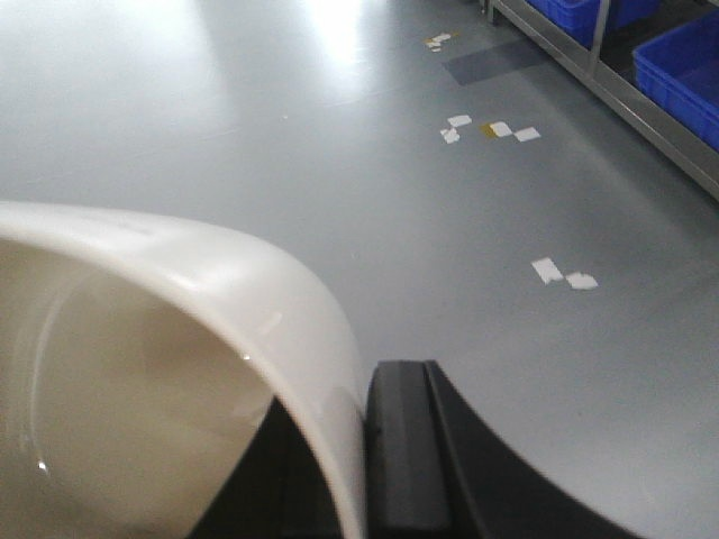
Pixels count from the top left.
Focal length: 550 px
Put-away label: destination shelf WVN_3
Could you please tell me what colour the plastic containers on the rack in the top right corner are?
The plastic containers on the rack are blue.
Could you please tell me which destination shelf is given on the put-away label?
The destination shelf is WVN_3.
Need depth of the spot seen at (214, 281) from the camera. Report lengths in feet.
0.3 feet from the camera.
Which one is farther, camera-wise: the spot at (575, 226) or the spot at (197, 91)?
Looks like the spot at (197, 91).
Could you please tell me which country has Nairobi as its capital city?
Nairobi is the capital city of Kenya.
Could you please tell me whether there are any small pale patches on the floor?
Yes, there are several small pale patches on the floor.
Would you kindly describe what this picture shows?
A smooth, curved white object and a dark gripper part are in the foreground above a shiny grey floor with small white and yellowish patches, and a metal rack holding blue plastic containers stands at the top right.
